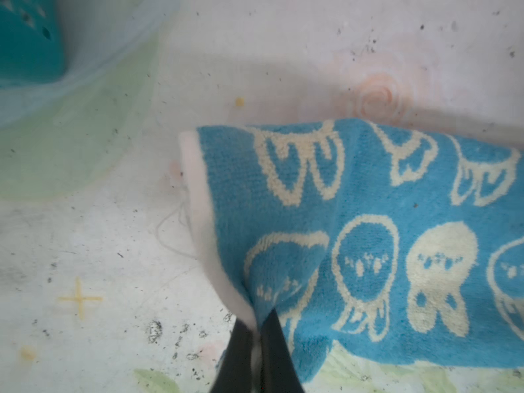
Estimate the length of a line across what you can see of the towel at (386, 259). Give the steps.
True size ≈ 13.5 cm
Edge pixels: (380, 125), (391, 363)
Size in the image = √((391 - 380)² + (363 - 125)²) = 238 px
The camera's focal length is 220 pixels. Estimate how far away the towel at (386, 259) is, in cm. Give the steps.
Depth = focal length · true size / size in the image = 220 · 13.5 / 238 = 12.5 cm
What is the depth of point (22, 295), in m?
0.167
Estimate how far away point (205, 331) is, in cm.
16.9
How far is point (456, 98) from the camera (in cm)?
14.3
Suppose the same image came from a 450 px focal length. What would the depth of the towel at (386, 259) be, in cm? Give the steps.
Depth = focal length · true size / size in the image = 450 · 13.5 / 238 = 25.5 cm
